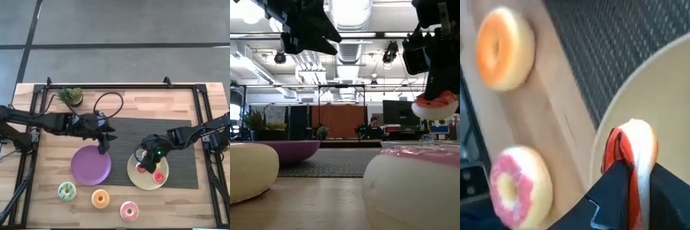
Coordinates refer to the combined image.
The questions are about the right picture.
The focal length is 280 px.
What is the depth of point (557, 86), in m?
0.255
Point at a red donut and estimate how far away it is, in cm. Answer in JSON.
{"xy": [631, 161], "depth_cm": 9.7}
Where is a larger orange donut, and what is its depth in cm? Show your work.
Location: (505, 48)
Endpoints: (505, 7), (505, 91)
Size in the image = 91 − 7 = 84 px
Actual size ≈ 8.0 cm
Depth = focal length × actual size ÷ size in the image = 280 × 8.0 ÷ 84 = 26.7 cm
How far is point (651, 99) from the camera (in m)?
0.171
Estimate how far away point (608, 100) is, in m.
0.215
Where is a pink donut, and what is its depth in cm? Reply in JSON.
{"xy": [520, 188], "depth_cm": 25.3}
